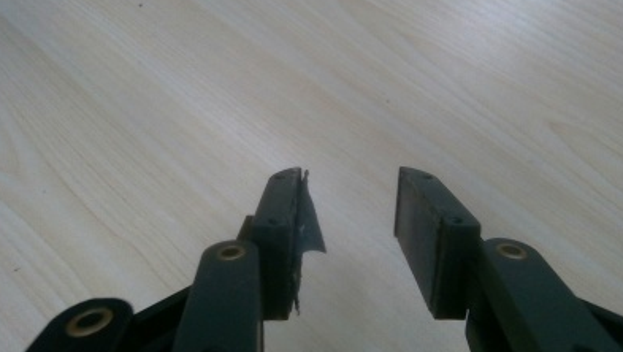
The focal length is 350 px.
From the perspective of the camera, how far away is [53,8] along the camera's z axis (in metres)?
0.202

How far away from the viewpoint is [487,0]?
21.1 cm

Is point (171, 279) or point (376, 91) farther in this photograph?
point (376, 91)

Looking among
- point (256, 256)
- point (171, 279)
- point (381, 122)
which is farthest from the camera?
point (381, 122)

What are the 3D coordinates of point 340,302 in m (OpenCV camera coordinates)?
(0.012, 0.052, 0.143)

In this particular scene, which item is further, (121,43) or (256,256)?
(121,43)

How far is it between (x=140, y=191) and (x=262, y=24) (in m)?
0.115

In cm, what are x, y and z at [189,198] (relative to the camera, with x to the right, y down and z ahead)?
(-5.6, 1.0, 15.9)

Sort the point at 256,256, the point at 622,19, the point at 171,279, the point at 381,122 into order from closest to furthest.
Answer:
the point at 256,256 < the point at 171,279 < the point at 381,122 < the point at 622,19

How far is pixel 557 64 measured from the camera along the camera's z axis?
7.59 inches

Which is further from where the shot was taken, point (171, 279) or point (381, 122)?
point (381, 122)

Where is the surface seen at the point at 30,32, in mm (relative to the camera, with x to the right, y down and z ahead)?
(-158, -81, 195)

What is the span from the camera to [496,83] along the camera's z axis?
0.187 meters

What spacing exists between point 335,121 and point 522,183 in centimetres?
9.6

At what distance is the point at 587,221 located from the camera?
158 mm

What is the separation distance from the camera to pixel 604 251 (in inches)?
6.00

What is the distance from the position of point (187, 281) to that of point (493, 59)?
0.197 meters

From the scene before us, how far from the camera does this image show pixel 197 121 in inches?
6.88

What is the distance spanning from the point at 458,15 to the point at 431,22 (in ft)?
0.063

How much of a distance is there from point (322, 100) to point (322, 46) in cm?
3.7

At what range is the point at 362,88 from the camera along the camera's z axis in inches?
7.25

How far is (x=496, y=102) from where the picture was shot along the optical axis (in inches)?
7.17

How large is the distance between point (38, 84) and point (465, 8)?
246 mm
